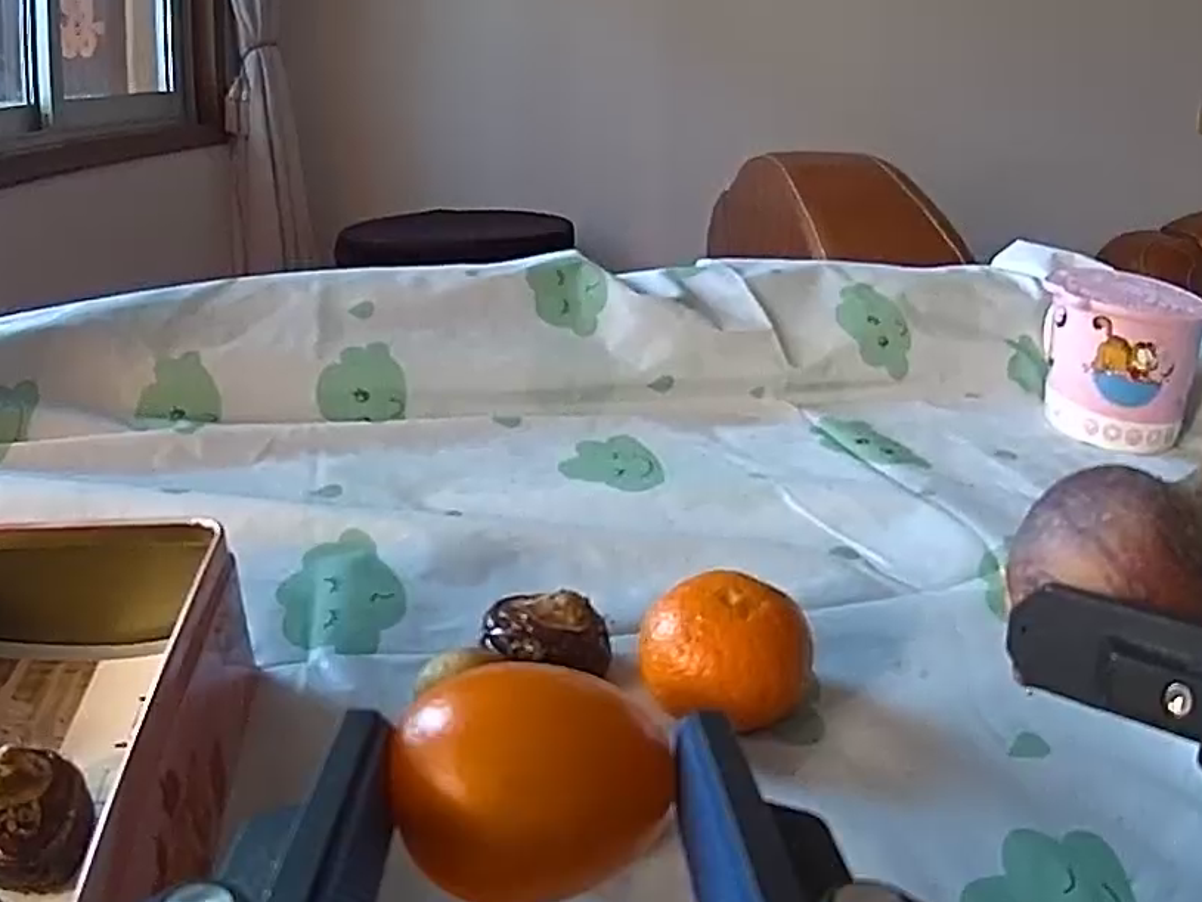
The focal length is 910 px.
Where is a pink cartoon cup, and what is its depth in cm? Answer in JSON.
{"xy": [1122, 362], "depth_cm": 39.6}
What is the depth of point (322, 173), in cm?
248.8
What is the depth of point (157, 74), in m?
1.984
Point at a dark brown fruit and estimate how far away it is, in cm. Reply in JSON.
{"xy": [547, 629], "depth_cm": 24.1}
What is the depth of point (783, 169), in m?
1.475
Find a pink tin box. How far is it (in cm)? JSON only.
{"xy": [183, 722], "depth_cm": 18.1}
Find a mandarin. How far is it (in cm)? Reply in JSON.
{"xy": [727, 650], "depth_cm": 21.8}
